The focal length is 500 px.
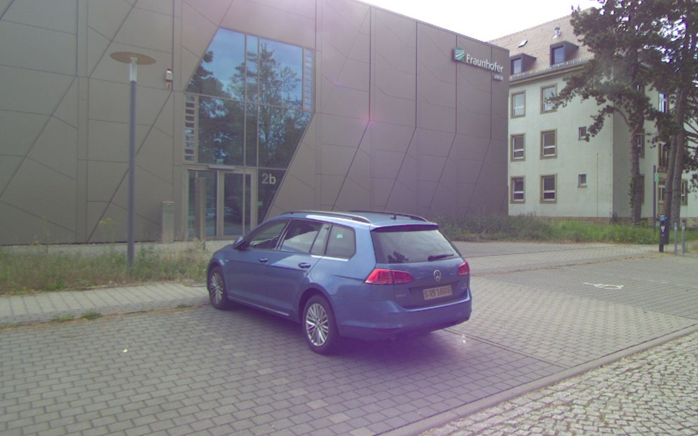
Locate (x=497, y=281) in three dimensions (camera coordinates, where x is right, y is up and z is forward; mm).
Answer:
(3028, -1249, 10078)

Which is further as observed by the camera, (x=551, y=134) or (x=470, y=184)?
(x=551, y=134)

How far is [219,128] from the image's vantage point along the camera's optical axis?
4186 cm

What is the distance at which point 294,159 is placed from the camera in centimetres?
1992

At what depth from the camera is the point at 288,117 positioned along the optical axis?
46.9 metres

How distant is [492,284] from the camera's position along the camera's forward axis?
31.6 feet

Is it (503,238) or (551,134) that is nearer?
(503,238)

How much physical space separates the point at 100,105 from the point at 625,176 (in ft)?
110

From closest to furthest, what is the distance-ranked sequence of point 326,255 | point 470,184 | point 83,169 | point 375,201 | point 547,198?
point 326,255 → point 83,169 → point 375,201 → point 470,184 → point 547,198

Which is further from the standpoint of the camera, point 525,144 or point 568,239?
point 525,144

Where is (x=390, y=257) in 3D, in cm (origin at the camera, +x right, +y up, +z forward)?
(43, -38, 507)

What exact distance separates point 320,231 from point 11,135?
13.1 meters

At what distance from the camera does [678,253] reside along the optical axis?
650 inches

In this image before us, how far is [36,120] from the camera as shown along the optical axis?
15217 millimetres

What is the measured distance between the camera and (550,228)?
22.2 m

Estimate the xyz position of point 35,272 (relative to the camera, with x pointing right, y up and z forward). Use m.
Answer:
(-5.23, -0.87, 8.93)

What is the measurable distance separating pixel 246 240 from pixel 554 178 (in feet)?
124

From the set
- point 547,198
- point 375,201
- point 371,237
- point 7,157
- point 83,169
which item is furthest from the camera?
point 547,198

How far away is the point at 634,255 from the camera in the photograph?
15.6 meters

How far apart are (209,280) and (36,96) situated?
10920mm

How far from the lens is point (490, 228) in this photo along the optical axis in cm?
2175

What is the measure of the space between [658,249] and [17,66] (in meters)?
21.6

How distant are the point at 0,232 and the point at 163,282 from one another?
8.18 meters
